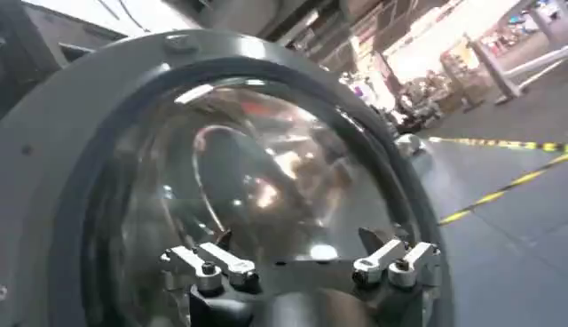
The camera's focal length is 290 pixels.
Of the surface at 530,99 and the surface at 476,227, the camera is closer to the surface at 476,227.
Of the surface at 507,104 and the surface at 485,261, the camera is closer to the surface at 485,261.
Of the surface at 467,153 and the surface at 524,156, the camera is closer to the surface at 524,156.
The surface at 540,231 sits 100 centimeters from the camera.
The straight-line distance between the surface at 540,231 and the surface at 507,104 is 296 centimeters.
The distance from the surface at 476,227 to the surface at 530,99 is 233 centimeters.
